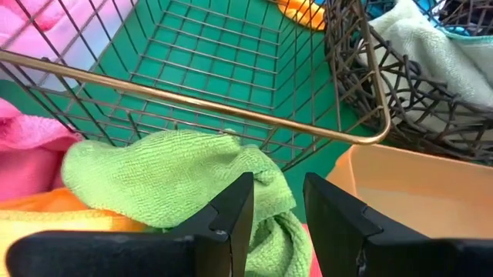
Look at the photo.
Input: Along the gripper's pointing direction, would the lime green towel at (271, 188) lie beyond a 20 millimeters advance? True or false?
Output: false
